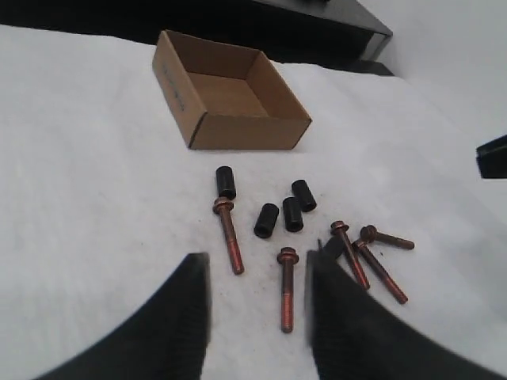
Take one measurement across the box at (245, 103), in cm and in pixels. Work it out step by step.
Actual span ~ 18.2 cm
Endpoints: (159, 85), (311, 118)
Apparent span = sqrt((311 - 159)**2 + (118 - 85)**2) = 156 px
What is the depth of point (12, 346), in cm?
23.2
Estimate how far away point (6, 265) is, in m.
0.262
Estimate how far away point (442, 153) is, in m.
0.658
